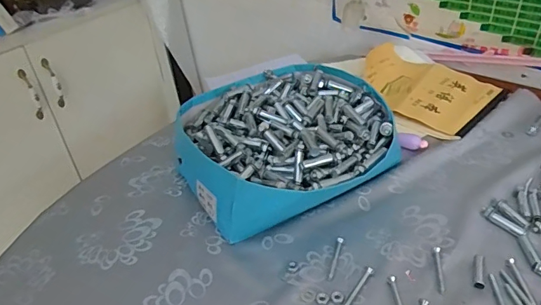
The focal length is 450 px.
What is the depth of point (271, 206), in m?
0.587
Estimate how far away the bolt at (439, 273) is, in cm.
48.4
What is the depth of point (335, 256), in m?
0.506
